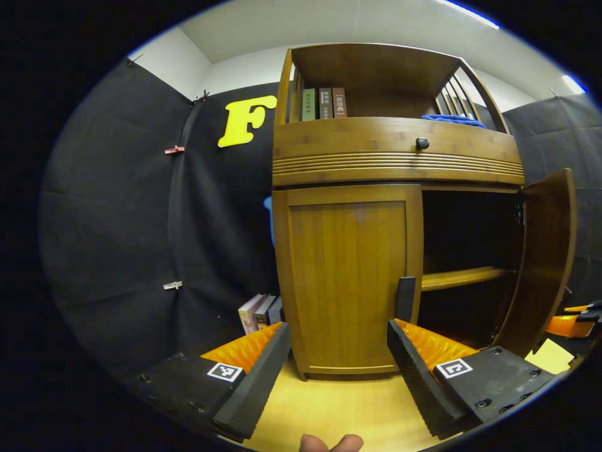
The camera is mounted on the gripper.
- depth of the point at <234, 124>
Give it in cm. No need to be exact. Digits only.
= 82
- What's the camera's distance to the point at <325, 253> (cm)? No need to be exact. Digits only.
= 35
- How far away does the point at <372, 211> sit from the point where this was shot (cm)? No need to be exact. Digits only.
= 32
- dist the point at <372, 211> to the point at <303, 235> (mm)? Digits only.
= 132
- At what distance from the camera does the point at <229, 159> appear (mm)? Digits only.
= 819
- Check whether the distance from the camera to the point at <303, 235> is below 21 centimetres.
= No
